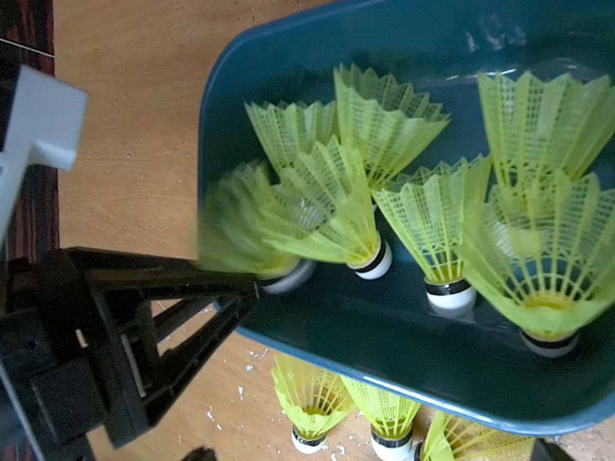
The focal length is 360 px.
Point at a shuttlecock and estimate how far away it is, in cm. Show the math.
Position in the image: (388, 119)
Edge pixels: (334, 70), (415, 156)
Size in the image = sqrt((415 - 334)**2 + (156 - 70)**2) = 118 px
True size ~ 5.7 cm
Distance from the camera = focal length * true size / size in the image = 360 * 5.7 / 118 = 17.4 cm
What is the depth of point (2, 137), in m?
0.12
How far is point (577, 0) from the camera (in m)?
0.13
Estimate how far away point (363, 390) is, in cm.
20.2
